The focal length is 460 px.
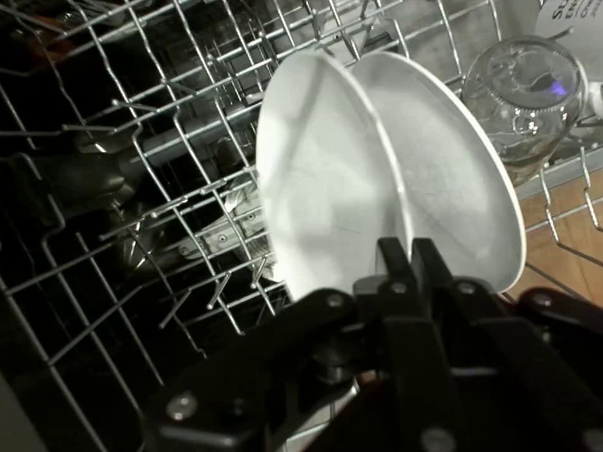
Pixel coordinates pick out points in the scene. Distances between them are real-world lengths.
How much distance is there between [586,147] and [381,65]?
249 millimetres

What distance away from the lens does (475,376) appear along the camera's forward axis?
9.5 centimetres

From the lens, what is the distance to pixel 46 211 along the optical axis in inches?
14.23

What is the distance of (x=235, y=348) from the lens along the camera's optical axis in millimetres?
103

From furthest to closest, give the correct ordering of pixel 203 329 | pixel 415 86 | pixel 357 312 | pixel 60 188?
1. pixel 203 329
2. pixel 60 188
3. pixel 415 86
4. pixel 357 312

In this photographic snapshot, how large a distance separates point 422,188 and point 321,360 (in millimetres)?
265

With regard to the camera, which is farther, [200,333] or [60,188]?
[200,333]

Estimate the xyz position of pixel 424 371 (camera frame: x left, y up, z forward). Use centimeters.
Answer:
(-2.3, -2.8, 8.6)

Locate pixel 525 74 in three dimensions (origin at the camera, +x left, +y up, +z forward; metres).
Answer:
(-0.141, 0.096, 0.284)

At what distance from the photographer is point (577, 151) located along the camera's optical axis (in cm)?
42.8

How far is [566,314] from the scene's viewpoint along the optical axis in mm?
110

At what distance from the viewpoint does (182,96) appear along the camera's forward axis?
1.452 ft

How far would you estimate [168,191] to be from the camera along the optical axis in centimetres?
44.8

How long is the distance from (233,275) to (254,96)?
18.0 centimetres

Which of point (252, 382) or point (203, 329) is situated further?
point (203, 329)

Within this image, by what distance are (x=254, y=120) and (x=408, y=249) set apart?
28.1 centimetres

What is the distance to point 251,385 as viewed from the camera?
9.2 centimetres

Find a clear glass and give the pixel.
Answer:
[526,95]
